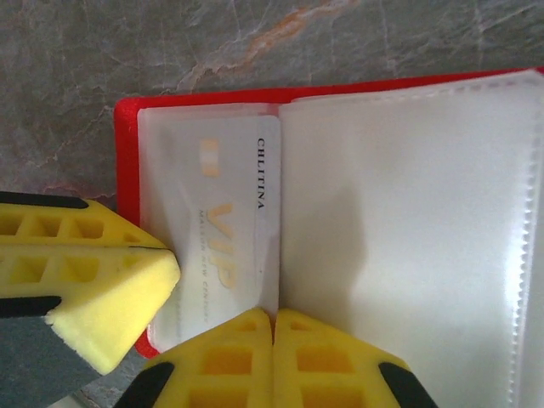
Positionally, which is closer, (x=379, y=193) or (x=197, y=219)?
(x=379, y=193)

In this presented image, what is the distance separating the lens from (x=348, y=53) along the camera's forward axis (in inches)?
3.37

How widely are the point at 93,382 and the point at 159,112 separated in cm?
14.7

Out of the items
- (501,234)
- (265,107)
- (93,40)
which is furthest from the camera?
(93,40)

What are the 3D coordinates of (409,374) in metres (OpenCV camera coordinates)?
(0.024, 0.031, 0.060)

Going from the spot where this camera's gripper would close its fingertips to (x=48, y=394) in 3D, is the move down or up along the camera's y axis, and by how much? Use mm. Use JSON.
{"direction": "down", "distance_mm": 23}

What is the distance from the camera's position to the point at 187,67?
0.375ft

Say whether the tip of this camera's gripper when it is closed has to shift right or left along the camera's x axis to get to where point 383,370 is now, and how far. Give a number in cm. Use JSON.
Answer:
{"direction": "right", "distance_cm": 2.0}

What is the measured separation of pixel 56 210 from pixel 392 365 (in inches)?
4.43

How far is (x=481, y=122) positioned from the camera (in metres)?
0.064

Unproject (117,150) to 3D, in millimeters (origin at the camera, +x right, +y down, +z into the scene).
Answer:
(-59, -19, 124)

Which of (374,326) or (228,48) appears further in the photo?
(228,48)

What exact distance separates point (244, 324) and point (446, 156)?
2.33 inches

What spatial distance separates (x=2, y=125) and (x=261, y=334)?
20.7 centimetres

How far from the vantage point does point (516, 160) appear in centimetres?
6.3

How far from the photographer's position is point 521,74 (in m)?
0.062

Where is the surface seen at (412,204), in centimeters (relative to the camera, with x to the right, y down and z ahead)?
(3.0, 0.1, 7.3)

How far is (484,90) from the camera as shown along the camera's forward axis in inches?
2.51

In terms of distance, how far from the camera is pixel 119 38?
13.1 centimetres

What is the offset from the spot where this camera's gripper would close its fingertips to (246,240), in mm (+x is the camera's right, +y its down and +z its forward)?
(-9, -24, 3)

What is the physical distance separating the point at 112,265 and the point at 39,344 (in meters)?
0.026

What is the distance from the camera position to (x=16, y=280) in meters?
0.089

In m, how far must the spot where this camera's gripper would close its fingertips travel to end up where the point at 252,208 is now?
0.034

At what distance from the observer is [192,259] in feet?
0.365

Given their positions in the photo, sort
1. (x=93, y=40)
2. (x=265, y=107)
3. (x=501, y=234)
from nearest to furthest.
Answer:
1. (x=501, y=234)
2. (x=265, y=107)
3. (x=93, y=40)

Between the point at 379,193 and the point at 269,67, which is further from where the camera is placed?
the point at 269,67

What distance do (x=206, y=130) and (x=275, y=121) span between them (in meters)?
0.025
